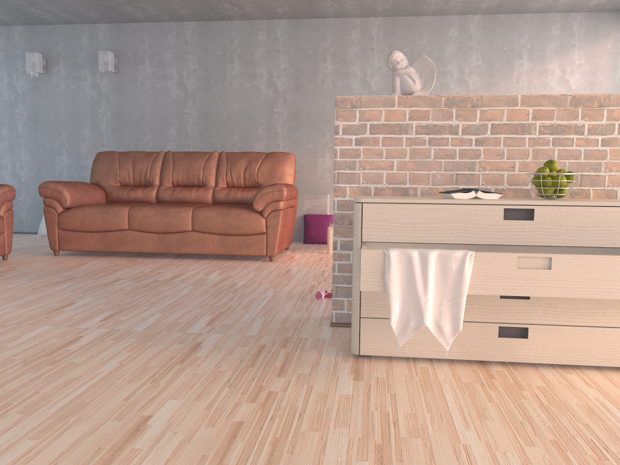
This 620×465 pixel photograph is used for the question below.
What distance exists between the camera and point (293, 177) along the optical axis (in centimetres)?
517

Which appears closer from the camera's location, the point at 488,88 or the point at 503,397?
the point at 503,397

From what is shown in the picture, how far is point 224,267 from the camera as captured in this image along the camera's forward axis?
419 centimetres

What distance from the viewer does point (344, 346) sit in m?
2.20

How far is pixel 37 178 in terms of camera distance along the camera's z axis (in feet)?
21.3

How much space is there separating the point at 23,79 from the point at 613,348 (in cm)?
672

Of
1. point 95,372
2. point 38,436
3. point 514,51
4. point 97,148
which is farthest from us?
point 97,148

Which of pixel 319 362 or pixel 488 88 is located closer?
pixel 319 362

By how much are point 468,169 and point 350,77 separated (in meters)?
3.88

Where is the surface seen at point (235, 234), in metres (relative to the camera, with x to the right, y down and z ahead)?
(-0.62, 0.02, 4.48)

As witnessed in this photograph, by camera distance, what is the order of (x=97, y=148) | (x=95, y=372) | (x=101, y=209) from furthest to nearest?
(x=97, y=148), (x=101, y=209), (x=95, y=372)

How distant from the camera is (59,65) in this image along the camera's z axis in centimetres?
633

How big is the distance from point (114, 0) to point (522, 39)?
426 centimetres

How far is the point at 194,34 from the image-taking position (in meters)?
6.11

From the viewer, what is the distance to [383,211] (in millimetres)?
1979

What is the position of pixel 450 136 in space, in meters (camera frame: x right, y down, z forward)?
(0.62, -0.42, 2.37)

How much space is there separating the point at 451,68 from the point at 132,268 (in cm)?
394

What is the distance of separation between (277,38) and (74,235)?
3082 millimetres

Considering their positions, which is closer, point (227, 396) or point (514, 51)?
point (227, 396)

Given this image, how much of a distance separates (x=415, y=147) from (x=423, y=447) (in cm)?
139

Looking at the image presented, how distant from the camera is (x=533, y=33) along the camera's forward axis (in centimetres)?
570

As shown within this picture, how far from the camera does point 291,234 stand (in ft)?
17.0

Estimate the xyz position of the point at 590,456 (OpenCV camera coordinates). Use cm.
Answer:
(70, 56, 133)
